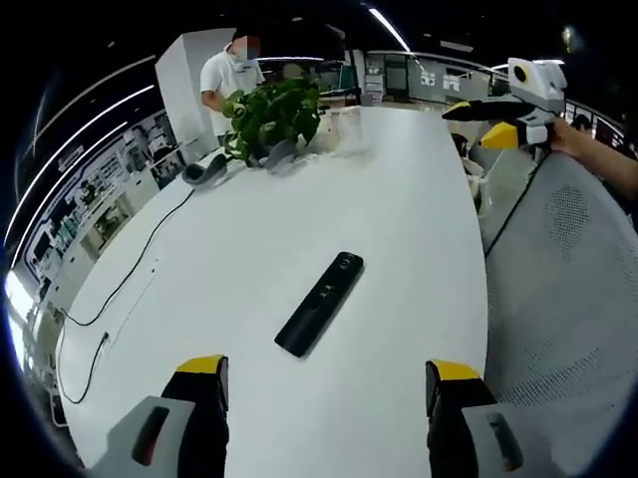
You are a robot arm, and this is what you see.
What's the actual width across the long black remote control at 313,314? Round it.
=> 4 cm
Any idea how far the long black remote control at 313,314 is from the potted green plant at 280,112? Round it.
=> 55 cm
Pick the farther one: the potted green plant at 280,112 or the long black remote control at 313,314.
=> the potted green plant
